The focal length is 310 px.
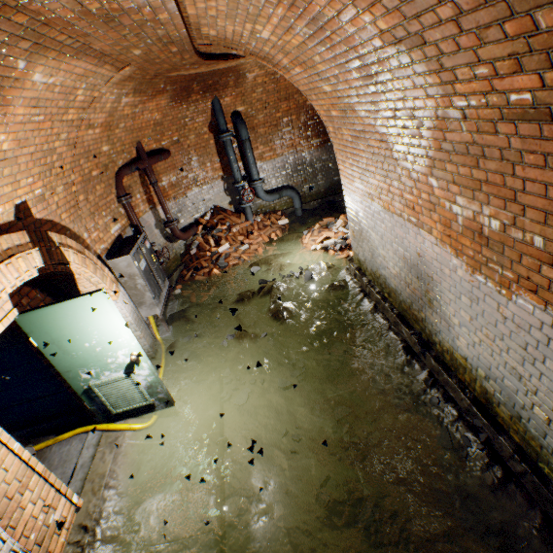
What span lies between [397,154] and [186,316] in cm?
517

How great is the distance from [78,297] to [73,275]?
33.5 inches

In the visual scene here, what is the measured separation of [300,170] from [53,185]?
7.31m

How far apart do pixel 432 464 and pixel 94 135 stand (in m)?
6.78

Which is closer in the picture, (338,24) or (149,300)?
(338,24)

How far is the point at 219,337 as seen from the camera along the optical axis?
6169mm

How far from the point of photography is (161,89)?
6.46 meters

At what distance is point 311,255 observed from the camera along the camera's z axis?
310 inches

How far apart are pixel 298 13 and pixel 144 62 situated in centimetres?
256

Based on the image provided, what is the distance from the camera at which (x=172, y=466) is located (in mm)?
4115

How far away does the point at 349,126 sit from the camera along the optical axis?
13.9 feet

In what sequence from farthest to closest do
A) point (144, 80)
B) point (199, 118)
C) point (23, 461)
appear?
point (199, 118) → point (144, 80) → point (23, 461)

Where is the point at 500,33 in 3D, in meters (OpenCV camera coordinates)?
(1.02, -1.10, 1.43)

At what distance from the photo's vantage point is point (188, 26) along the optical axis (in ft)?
11.5

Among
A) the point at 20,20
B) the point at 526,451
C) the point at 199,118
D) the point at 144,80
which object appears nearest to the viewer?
the point at 20,20

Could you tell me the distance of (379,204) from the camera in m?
4.37

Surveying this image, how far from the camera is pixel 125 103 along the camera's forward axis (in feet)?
18.8

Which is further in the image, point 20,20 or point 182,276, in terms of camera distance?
point 182,276

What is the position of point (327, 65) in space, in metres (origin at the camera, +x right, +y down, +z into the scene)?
(0.52, -2.18, 3.27)

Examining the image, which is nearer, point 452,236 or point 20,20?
point 20,20

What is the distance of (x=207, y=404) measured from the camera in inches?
194

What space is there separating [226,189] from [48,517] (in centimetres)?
829

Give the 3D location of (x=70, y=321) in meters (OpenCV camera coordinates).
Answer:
(-2.48, 0.54, 3.75)
